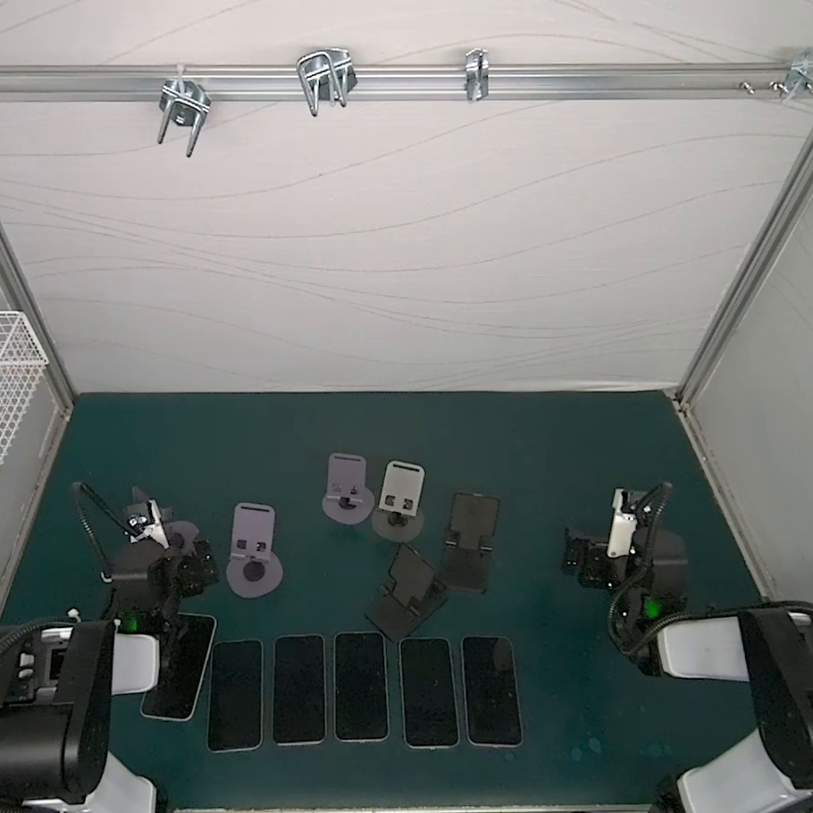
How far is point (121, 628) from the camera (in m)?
0.749
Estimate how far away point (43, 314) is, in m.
1.118
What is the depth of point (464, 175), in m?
0.943
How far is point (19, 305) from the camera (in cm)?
107.4
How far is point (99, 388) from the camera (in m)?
1.253
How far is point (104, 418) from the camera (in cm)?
122.1
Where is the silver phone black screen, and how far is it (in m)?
(235, 717), 0.849 m
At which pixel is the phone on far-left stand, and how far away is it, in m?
(361, 664), 0.900 m
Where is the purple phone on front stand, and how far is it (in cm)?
(298, 686), 87.6 cm
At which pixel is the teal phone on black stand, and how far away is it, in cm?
(428, 726), 85.0 cm
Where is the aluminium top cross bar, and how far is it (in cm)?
(767, 79), 81.6 cm
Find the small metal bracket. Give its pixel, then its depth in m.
(476, 79), 0.802 m
